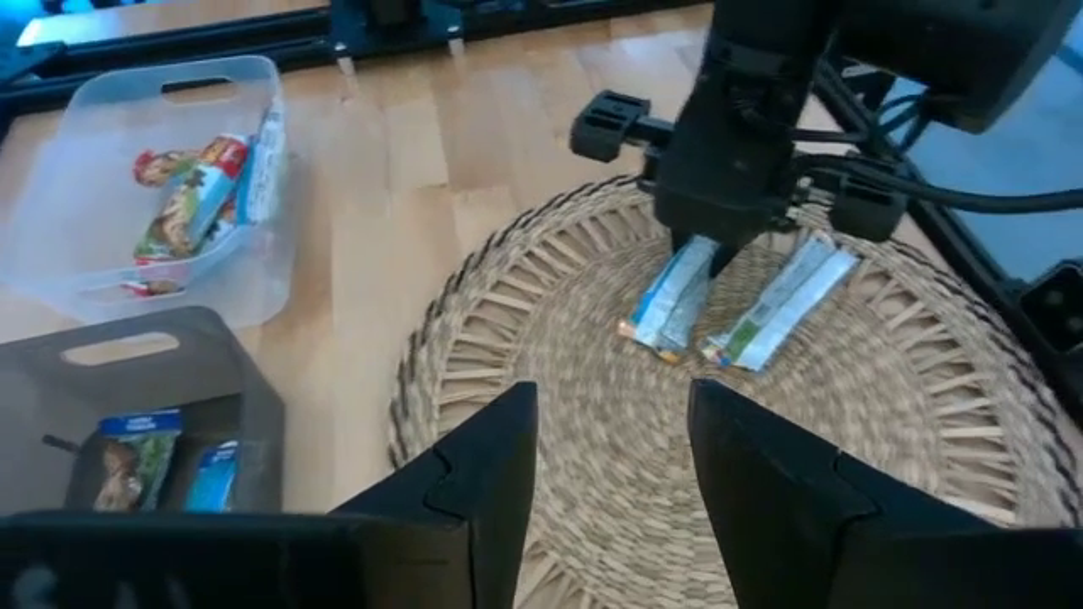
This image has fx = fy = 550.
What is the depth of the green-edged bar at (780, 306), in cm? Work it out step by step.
True size ≈ 3.0 cm
Opposite edges: (763, 289), (798, 323)
Apparent size = √((798 - 763)² + (323 - 289)²) = 49 px
Distance from the camera = focal length × true size / apparent size = 550 × 3.0 / 49 = 33.7 cm
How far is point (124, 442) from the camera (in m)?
0.311
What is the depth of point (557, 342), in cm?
34.7
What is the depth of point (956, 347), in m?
0.332
